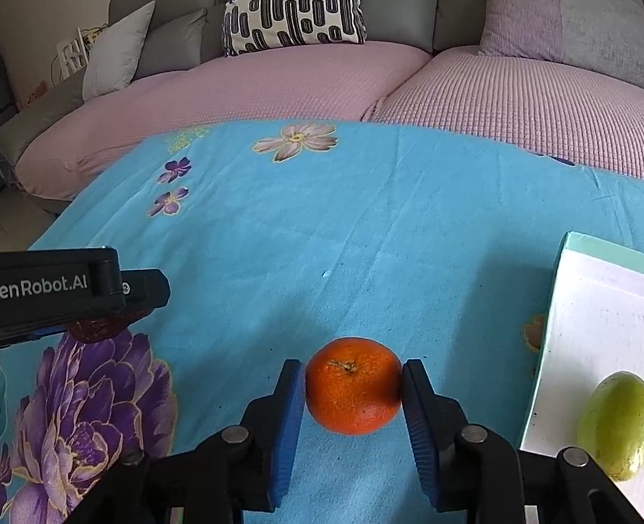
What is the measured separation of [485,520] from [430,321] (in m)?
0.137

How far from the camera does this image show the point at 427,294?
0.189 m

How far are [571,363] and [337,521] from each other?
136mm

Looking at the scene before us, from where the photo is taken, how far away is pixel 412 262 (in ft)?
0.679

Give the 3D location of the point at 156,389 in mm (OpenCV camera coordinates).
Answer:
(-96, 71, 174)

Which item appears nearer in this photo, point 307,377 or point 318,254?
point 307,377

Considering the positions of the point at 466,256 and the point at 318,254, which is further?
the point at 318,254

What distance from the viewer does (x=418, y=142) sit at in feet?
0.983

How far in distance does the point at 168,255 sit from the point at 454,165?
0.797 ft

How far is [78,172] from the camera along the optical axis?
74.8cm

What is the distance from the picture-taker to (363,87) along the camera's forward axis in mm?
504

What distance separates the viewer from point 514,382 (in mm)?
141

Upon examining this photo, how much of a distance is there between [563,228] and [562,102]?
272 mm

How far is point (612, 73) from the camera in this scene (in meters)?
0.407

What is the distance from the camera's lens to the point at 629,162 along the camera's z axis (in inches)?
10.39

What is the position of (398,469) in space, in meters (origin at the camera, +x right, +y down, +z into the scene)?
(0.032, 0.088, 0.126)

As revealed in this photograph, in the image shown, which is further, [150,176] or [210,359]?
[150,176]

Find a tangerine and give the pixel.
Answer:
[351,384]
